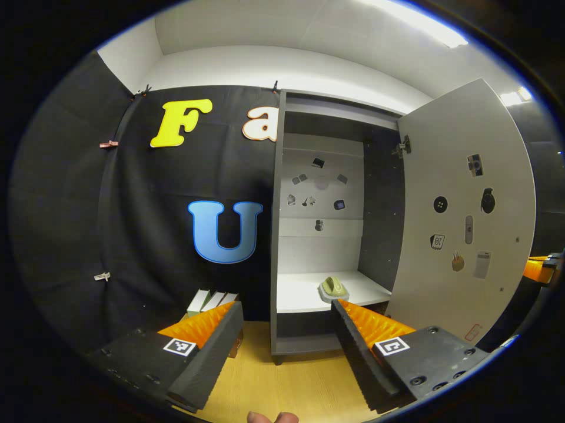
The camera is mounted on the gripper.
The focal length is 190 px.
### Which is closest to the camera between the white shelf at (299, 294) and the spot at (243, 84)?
white shelf at (299, 294)

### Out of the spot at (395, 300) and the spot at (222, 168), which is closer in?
spot at (395, 300)

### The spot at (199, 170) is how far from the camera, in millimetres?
766

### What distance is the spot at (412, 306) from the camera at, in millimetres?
340

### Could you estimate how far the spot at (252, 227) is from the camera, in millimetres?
814

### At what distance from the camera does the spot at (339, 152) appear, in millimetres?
742

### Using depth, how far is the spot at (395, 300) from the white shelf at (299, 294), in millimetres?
292

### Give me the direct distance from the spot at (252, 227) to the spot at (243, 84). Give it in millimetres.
902

